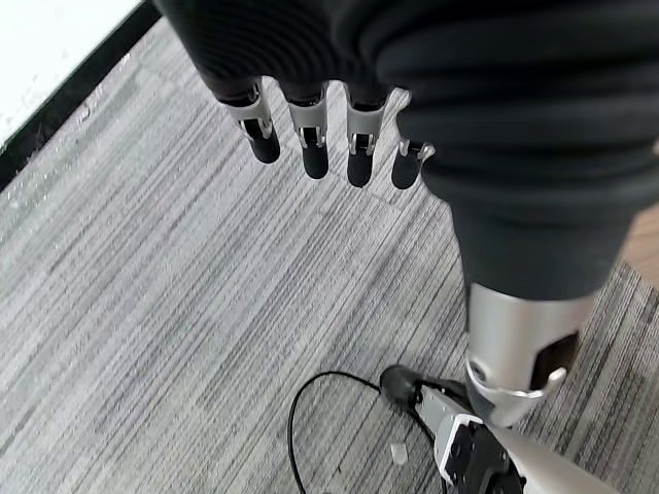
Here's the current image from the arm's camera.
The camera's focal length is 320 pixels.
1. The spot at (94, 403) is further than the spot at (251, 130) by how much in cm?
36.4cm.
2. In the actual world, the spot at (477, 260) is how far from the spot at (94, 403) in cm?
64.3cm.
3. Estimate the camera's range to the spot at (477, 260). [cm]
6.9cm.
